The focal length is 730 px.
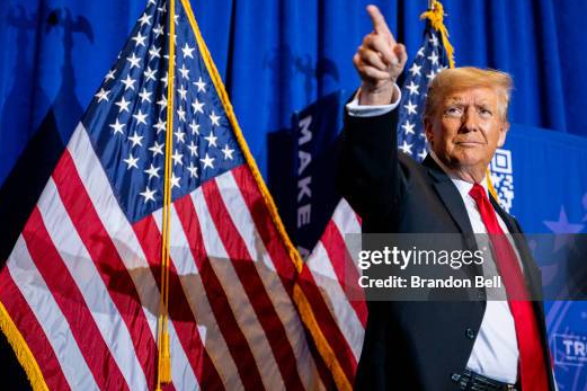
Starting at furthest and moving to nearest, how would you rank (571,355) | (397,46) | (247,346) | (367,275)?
(571,355) > (247,346) > (367,275) > (397,46)

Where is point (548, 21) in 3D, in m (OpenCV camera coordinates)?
(1.28, -0.87, 3.70)

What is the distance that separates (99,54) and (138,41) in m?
0.41

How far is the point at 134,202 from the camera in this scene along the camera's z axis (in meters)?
2.18

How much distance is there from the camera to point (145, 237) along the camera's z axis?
7.10ft

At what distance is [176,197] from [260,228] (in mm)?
291

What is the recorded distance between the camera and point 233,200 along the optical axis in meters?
2.35

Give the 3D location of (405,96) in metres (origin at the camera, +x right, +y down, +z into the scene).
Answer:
(0.41, -0.37, 2.73)

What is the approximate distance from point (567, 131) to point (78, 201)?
2524mm

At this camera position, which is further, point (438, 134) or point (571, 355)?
point (571, 355)

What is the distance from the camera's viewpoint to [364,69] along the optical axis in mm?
1121

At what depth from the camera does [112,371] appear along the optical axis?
6.65 feet

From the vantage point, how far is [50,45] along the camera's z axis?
2.60 meters

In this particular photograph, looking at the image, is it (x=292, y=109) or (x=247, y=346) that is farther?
(x=292, y=109)

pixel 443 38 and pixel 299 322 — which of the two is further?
pixel 443 38

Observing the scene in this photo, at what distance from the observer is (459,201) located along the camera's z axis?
1.44 m

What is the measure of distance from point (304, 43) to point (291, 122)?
1.23ft

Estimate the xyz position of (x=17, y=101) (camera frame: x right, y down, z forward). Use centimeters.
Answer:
(-97, -33, 257)

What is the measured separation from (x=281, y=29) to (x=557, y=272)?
1.43 meters

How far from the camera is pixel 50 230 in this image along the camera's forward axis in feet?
6.75

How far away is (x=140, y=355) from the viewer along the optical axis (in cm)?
206

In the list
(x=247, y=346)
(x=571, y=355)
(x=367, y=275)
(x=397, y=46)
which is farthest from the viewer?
(x=571, y=355)

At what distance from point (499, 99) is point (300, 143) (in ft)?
3.90
